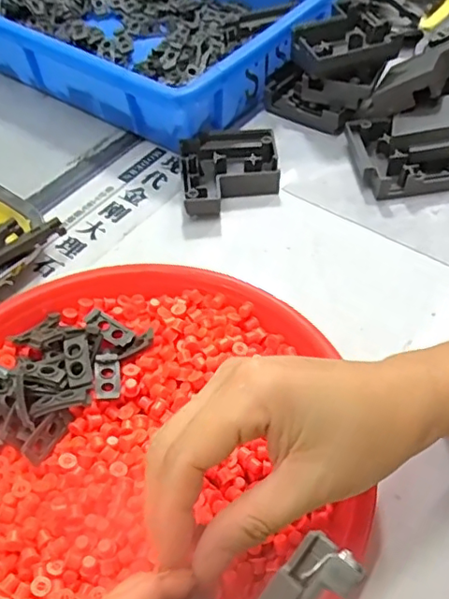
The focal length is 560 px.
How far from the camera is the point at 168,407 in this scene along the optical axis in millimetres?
307

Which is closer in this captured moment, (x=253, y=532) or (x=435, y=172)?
(x=253, y=532)

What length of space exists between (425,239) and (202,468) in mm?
289

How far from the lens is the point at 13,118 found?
0.553 m

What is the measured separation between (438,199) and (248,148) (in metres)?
0.154

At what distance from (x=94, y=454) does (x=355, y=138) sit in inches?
13.03

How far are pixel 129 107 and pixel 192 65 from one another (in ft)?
0.303

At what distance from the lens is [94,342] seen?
33.4 cm

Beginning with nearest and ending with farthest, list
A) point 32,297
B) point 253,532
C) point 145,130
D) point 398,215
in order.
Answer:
point 253,532 → point 32,297 → point 398,215 → point 145,130

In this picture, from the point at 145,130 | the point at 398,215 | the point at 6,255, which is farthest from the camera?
the point at 145,130

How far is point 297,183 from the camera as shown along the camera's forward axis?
462mm

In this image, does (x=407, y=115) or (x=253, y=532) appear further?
(x=407, y=115)

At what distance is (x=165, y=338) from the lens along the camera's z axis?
33.9cm

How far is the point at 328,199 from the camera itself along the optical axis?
44.9cm

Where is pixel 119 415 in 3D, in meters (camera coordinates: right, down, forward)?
(-0.059, 0.066, 0.307)

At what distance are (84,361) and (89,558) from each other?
0.108 metres

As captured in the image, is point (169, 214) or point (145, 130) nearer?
point (169, 214)

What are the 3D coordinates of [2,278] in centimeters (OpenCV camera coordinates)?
(-14.9, -1.1, 38.8)

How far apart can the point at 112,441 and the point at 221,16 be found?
19.65 inches

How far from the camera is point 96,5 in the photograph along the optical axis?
662mm

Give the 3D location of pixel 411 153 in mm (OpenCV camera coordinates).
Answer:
(143, -107, 451)

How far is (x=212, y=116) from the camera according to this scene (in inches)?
19.43

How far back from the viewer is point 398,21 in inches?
22.67
